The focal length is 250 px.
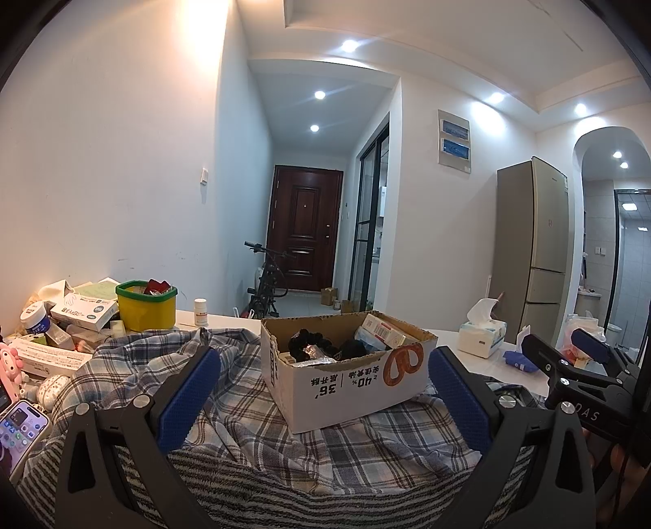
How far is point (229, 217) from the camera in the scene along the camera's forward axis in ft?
6.296

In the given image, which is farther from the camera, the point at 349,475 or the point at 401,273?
the point at 401,273

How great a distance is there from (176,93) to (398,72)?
170.2 cm

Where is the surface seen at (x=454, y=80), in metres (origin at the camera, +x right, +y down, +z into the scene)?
(1.108, -1.667, 1.438)

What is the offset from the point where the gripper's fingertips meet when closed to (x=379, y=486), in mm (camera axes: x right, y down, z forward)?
(52, 163, 37)

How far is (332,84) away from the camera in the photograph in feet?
5.995

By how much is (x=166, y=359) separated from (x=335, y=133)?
3481mm

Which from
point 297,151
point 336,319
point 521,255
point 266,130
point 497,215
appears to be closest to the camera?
point 336,319

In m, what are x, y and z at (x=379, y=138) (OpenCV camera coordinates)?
(0.597, -1.491, 2.414)

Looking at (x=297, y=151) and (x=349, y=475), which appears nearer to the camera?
(x=349, y=475)

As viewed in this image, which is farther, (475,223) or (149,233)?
(475,223)

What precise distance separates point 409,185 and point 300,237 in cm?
281.2

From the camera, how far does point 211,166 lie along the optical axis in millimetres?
1344

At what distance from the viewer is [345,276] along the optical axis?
3682mm

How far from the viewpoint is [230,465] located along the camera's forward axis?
0.449 ft

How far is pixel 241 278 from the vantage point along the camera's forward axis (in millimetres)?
2622

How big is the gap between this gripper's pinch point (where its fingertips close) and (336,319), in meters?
0.258

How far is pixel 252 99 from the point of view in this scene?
1.846 meters

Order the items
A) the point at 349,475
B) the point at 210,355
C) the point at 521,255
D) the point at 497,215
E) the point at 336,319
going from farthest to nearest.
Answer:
the point at 497,215 > the point at 521,255 > the point at 336,319 > the point at 349,475 > the point at 210,355

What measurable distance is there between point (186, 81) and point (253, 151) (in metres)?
1.639

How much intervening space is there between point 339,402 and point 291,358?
9.0 cm

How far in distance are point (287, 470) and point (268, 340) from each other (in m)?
0.160

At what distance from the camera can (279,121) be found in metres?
2.789

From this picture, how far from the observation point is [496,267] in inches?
67.47

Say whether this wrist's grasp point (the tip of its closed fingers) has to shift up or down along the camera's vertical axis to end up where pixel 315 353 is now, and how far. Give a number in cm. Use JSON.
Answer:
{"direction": "down", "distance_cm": 5.9}

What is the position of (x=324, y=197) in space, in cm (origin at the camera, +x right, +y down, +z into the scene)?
(-0.9, -133.7, 419.5)

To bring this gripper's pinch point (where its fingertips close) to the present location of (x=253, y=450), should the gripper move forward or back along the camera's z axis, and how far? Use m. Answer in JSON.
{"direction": "forward", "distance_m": 0.058}
